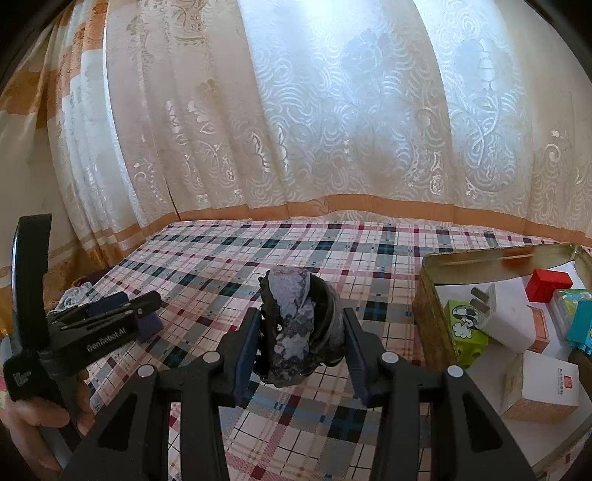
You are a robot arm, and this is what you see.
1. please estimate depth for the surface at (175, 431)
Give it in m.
Depth: 0.118 m.
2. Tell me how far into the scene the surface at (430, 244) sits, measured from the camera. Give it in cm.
Around 27.4 cm.
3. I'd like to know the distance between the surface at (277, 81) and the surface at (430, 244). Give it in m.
Approximately 0.317 m.
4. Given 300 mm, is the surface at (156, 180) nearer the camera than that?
Nope
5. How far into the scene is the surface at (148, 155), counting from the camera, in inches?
The depth is 16.5 in.
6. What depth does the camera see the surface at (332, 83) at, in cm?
Close to 27.4 cm.
